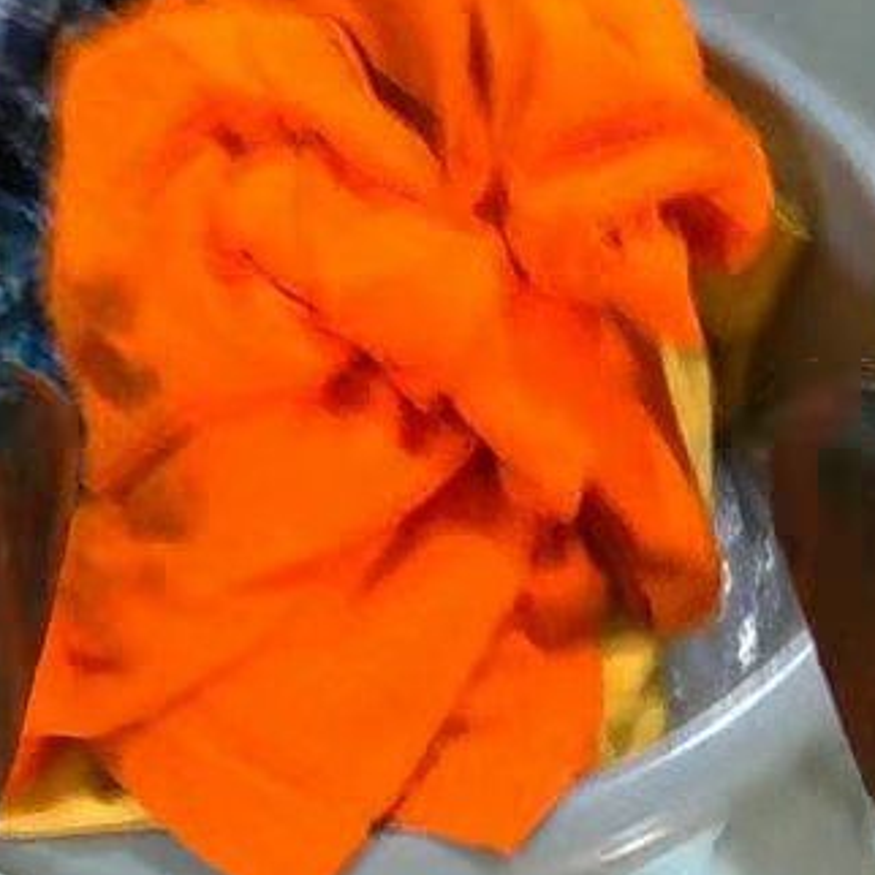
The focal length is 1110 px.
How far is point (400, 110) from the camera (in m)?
0.261
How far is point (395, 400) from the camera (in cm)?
21.9
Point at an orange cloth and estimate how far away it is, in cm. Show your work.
Position in the image: (403, 172)
Opposite edges: (61, 342), (667, 398)
Size in pixels = sqrt((667 - 61)**2 + (398 - 342)**2) = 609 px
Physical size ~ 12.9 cm
Distance = focal length * physical size / size in pixels = 1110 * 12.9 / 609 = 23.5 cm
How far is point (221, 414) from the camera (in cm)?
20.9
